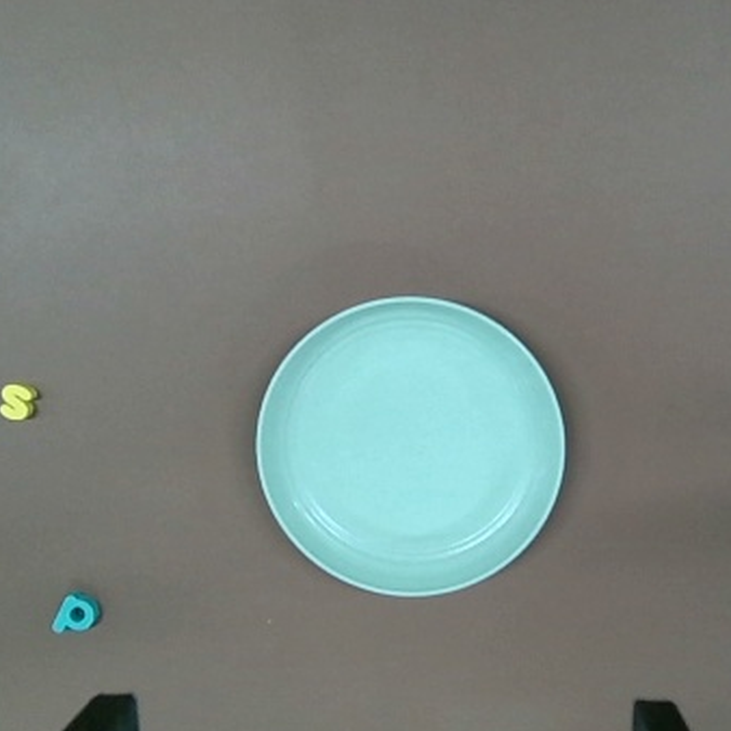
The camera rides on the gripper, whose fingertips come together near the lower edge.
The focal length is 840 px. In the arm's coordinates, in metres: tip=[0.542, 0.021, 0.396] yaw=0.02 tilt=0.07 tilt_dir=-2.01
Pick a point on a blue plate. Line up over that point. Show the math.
Blue plate: pixel (411, 422)
Where the gripper would land: (445, 398)
Error right in the image ≈ -0.022 m
Error up in the image ≈ -0.017 m
Image right, in the arm's axes = (cos(yaw), sin(yaw)) = (cos(0.02), sin(0.02)) = (1.000, 0.020)
Image up, in the arm's axes = (-sin(yaw), cos(yaw)) = (-0.020, 1.000)
Move = error right × image right + error up × image up = -0.022 × (1.000, 0.020) + (-0.017) × (-0.020, 1.000) = (-0.022, -0.017) m
New position = tip + move = (0.542, 0.021) + (-0.022, -0.017) = (0.520, 0.004) m
Distance to move = √((-0.022)² + (-0.017)²) = 0.028 m
Lined up already (within 0.02 m)? 0.028 ≥ 0.02, so no
